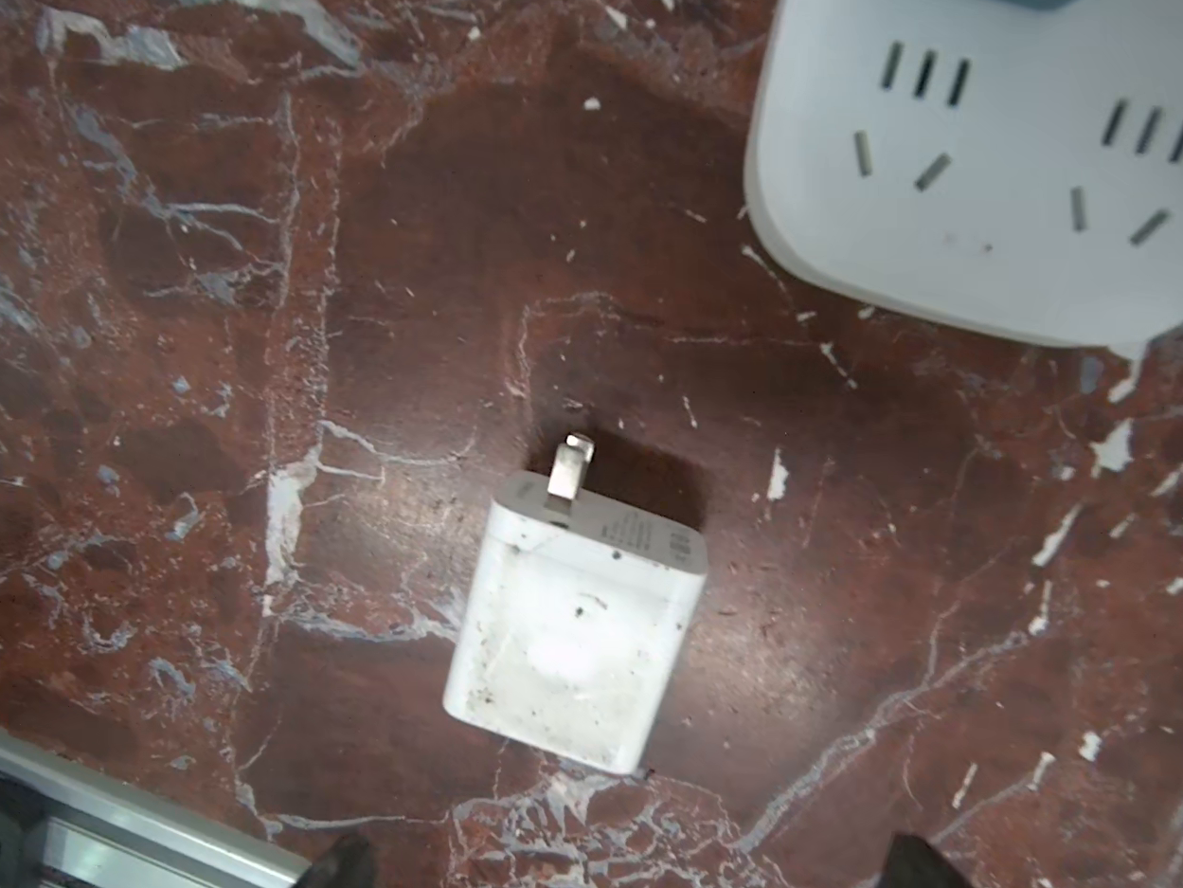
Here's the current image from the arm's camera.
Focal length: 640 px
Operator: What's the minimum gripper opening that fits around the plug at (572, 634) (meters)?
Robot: about 0.053 m
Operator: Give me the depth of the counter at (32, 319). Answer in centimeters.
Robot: about 17.8 cm
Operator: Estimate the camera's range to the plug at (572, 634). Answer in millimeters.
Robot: about 155 mm
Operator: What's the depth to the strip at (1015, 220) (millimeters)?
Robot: about 123 mm
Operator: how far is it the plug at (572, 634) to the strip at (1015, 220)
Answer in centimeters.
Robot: about 12.3 cm
